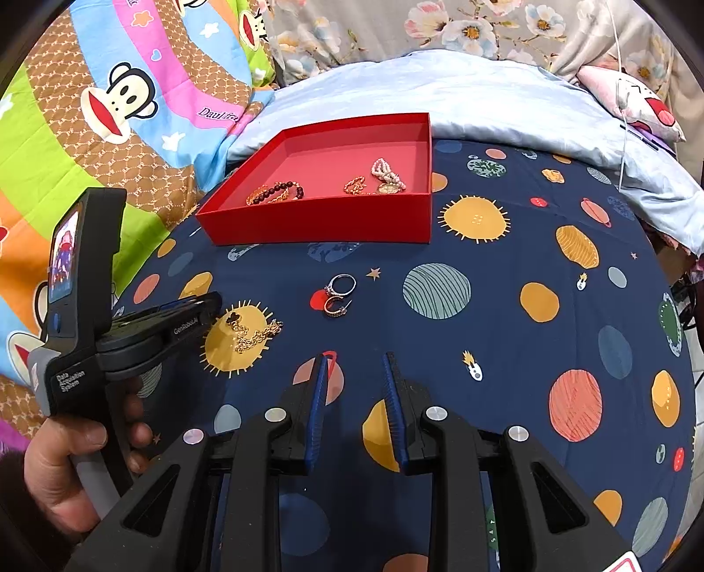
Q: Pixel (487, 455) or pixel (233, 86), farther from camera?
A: pixel (233, 86)
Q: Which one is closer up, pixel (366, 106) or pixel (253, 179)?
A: pixel (253, 179)
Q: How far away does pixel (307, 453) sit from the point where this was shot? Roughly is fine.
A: 67 millimetres
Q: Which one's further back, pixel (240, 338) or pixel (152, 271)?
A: pixel (152, 271)
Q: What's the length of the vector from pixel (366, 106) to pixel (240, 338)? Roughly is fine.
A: 465 millimetres
